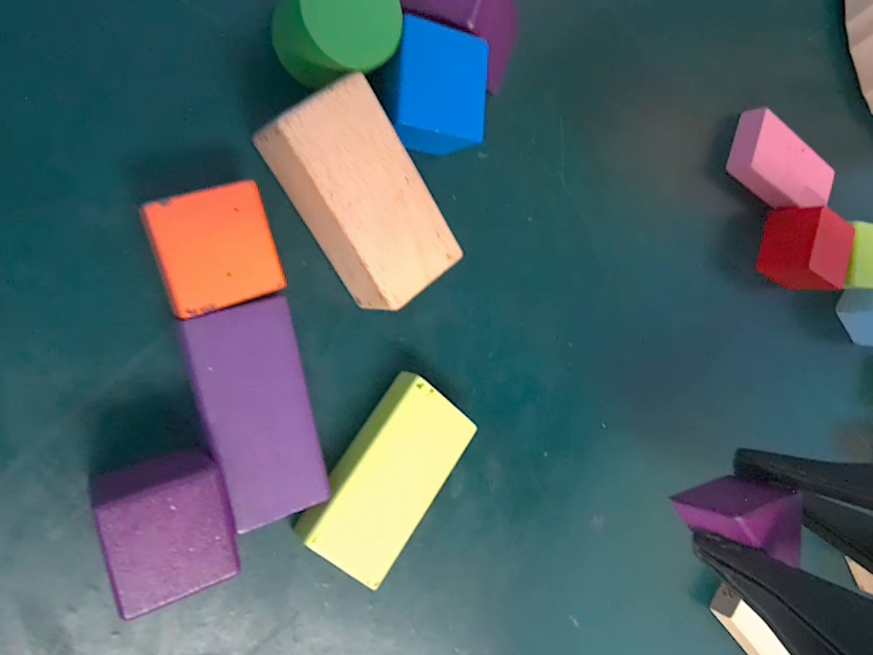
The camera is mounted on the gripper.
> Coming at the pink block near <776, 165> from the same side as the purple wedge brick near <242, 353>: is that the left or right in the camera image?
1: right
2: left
2
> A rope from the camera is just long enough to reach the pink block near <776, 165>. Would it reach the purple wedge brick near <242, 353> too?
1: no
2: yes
2
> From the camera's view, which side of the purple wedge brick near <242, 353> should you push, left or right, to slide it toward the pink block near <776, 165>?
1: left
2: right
1
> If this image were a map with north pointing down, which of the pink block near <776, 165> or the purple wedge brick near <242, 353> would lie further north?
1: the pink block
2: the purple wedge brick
2
